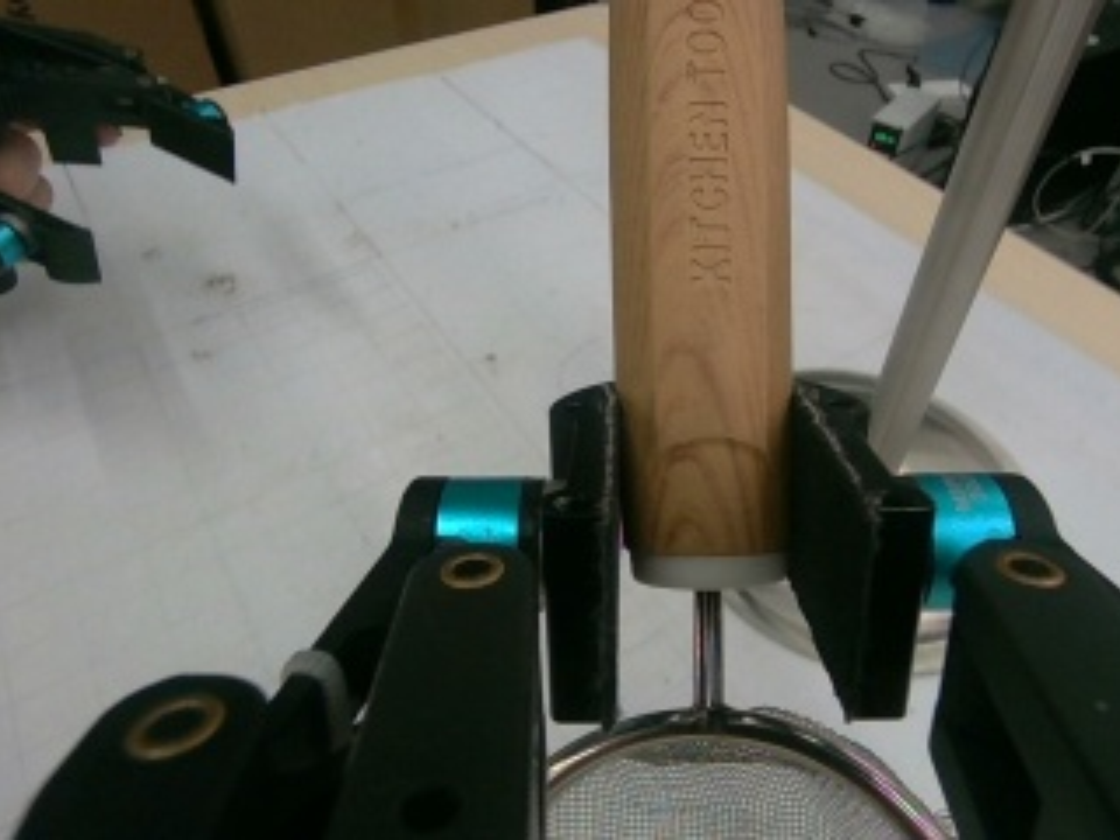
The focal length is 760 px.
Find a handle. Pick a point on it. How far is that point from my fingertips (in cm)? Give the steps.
Where the fingertips would meet: at (682, 463), depth ≈ 11.2 cm
Handle: at (701, 316), depth ≈ 9.2 cm
Ahead = object depth − fingertip depth = 9.2 − 11.2 = -2.0 cm
Right of the fingertips ≈ 0.1 cm
Down from the fingertips ≈ -1.9 cm
Distance = √(ahead² + right² + down²) = √((-2.0)² + 0.1² + (-1.9)²) = 2.8 cm
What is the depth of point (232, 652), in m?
0.26
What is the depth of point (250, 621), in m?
0.27
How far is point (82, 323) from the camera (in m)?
0.37
